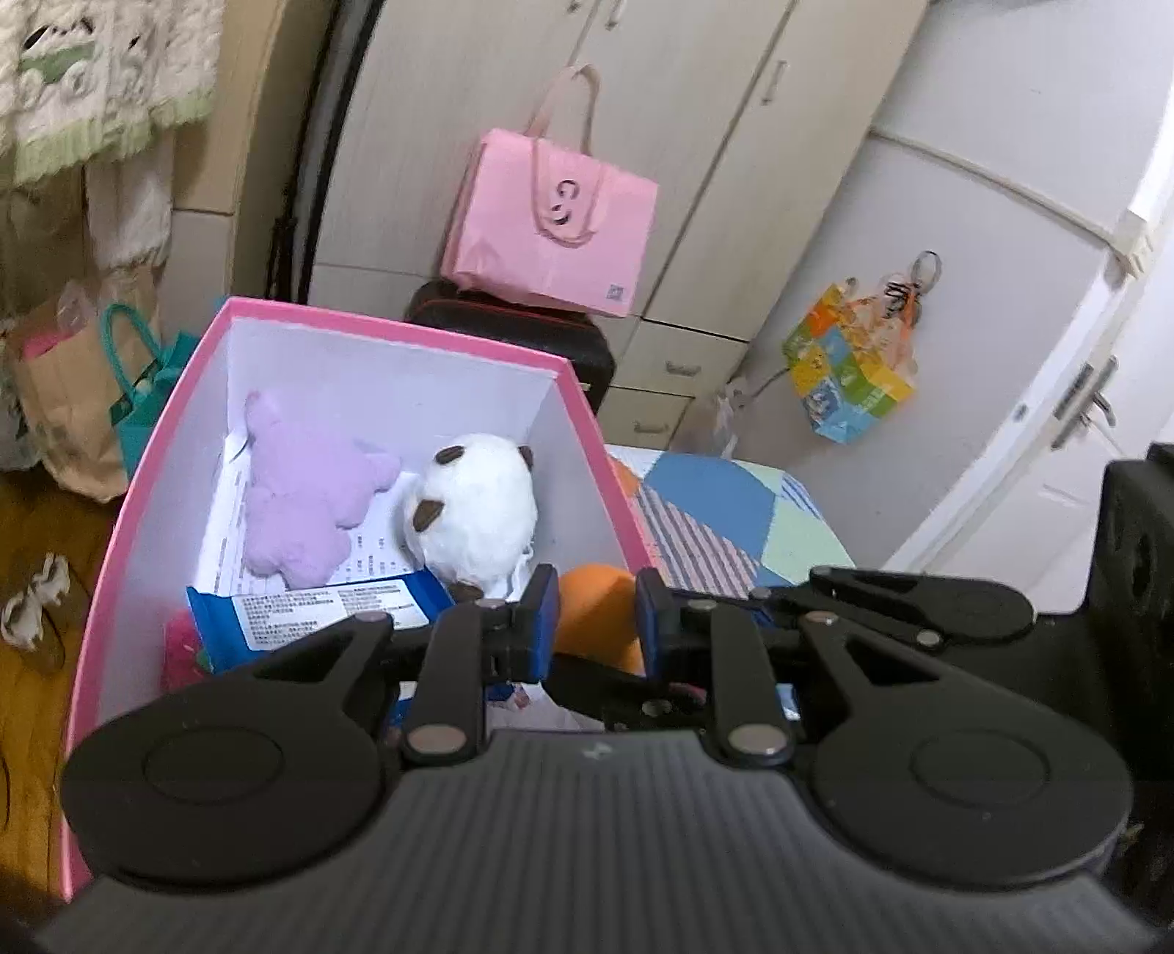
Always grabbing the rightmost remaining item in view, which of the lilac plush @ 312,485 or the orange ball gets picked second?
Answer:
the lilac plush
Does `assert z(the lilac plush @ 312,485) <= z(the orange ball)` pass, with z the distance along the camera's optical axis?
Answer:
no
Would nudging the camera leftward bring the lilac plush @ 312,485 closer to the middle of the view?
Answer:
yes
